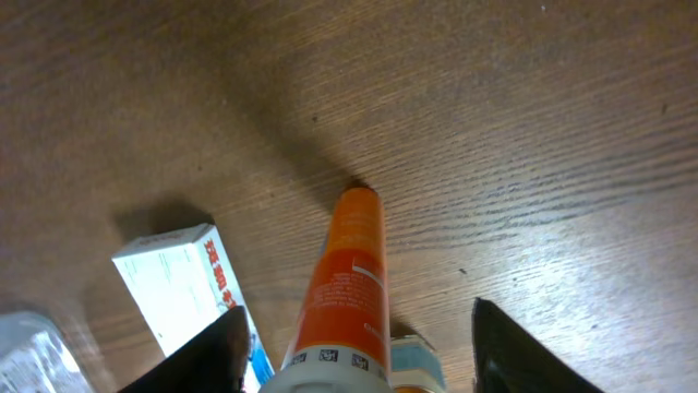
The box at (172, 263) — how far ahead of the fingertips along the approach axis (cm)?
Around 8.4 cm to go.
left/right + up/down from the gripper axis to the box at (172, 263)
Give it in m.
It's 0.093 m to the left and 0.041 m down.
